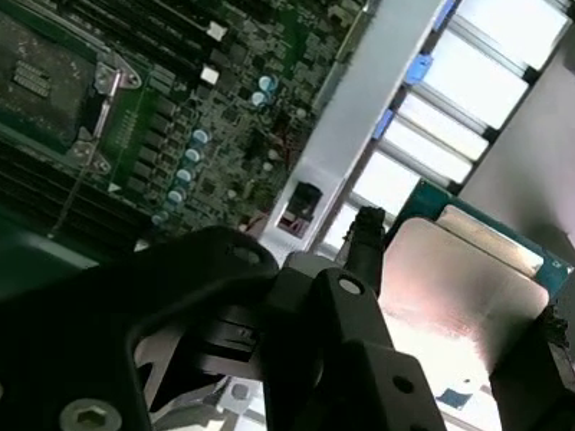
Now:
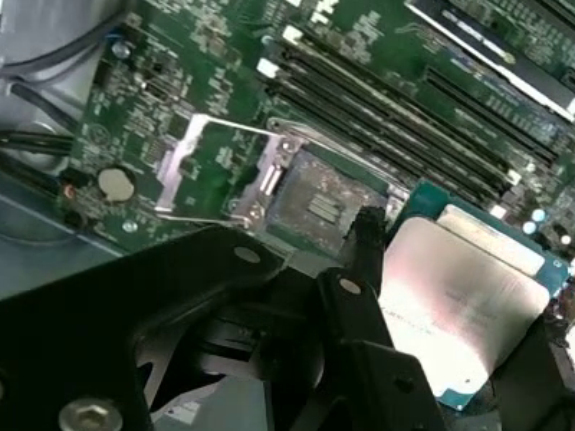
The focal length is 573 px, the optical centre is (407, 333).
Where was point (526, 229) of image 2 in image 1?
[255, 101]
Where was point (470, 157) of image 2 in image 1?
[180, 16]
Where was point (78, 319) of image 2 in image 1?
on the gripper
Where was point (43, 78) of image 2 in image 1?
out of view
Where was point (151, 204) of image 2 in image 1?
out of view
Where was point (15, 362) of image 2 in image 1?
on the gripper
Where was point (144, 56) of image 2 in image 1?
out of view
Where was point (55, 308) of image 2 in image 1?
on the gripper
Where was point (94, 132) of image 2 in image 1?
out of view
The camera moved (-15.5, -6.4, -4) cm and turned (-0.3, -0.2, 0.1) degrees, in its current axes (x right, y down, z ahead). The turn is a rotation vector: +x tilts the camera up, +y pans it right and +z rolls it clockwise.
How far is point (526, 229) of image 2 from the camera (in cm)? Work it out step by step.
In image 1: (255, 101)
Lens distortion: small
Without the rotation = (255, 101) rotated by (0.3, 0.2, -0.1) degrees = (256, 98)
Parallax in x = 256 - 526 = -270 px
Pixels from centre = 256 - 407 = -151 px
Depth = (focal length * move right - pixels from centre * move ahead) / parallax = (573 * (-15.5) - (-151) * (-4)) / (-270) = (-8881.5 - 604) / (-270) = -9485.5 / (-270) = 35.1 cm
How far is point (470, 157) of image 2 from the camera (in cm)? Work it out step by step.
In image 1: (180, 16)
Lens distortion: small
Without the rotation = (180, 16) rotated by (0.3, 0.2, -0.1) degrees = (181, 13)
Parallax in x = 181 - 470 = -289 px
Pixels from centre = 181 - 407 = -226 px
Depth = (focal length * move right - pixels from centre * move ahead) / parallax = (573 * (-15.5) - (-226) * (-4)) / (-289) = (-8881.5 - 904) / (-289) = -9785.5 / (-289) = 33.9 cm
